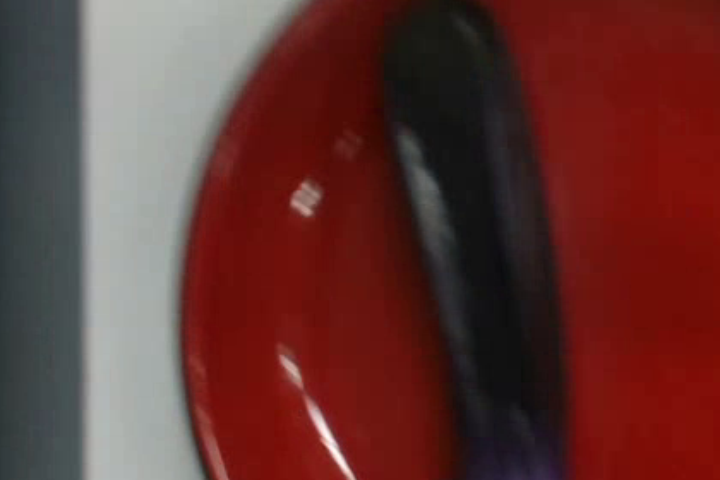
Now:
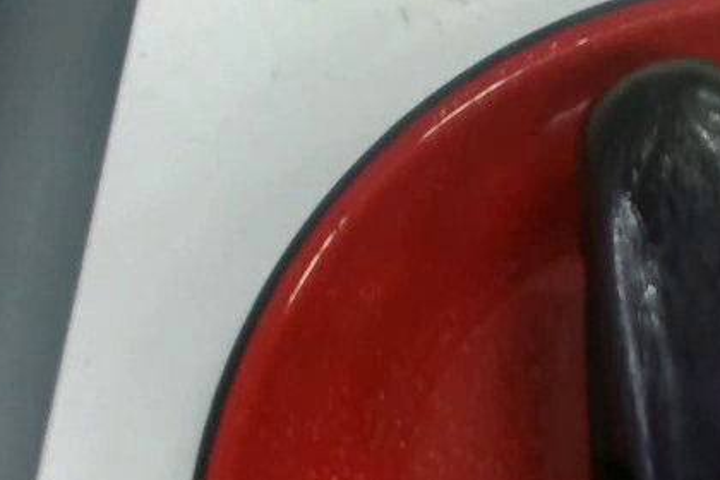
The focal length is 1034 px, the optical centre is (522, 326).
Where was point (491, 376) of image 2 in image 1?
[372, 218]
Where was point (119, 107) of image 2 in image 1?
[88, 78]
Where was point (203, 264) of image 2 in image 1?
[165, 179]
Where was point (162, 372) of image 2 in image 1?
[152, 259]
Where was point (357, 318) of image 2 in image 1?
[268, 192]
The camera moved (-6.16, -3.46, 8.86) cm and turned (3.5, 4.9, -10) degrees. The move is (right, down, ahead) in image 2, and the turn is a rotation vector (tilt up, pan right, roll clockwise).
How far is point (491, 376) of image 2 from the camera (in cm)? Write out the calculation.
Match in image 1: (372, 218)
Lens distortion: small
With the camera's turn undone = (372, 218) rotated by (-3.5, -4.9, 10) degrees = (298, 248)
Shift in x = 298 - 491 = -193 px
Pixels from centre = 298 - 522 = -224 px
Depth = (focal length × move right - pixels from centre × move ahead) / shift = (1034 × (-6.16) - (-224) × 8.86) / (-193) = (-6369.44 - (-1984.64)) / (-193) = -4384.8 / (-193) = 22.7 cm
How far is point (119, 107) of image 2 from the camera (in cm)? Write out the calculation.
Match in image 1: (88, 78)
Lens distortion: small
With the camera's turn undone = (88, 78) rotated by (-3.5, -4.9, 10) degrees = (34, 55)
Shift in x = 34 - 119 = -85 px
Pixels from centre = 34 - 522 = -488 px
Depth = (focal length × move right - pixels from centre × move ahead) / shift = (1034 × (-6.16) - (-488) × 8.86) / (-85) = (-6369.44 - (-4323.68)) / (-85) = -2045.76 / (-85) = 24.1 cm
